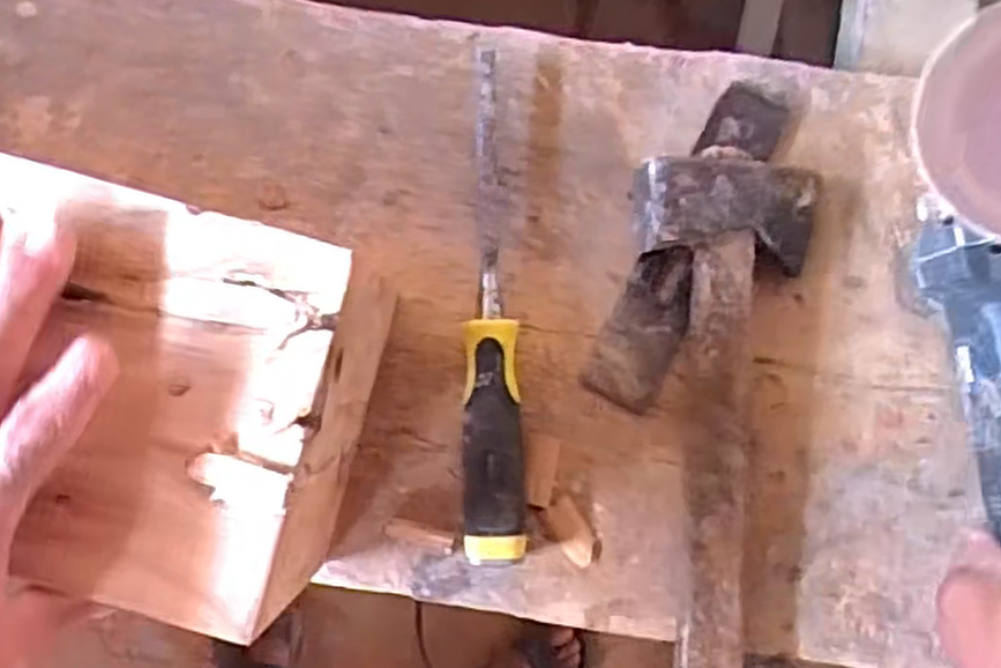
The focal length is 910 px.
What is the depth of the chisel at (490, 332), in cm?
46.7
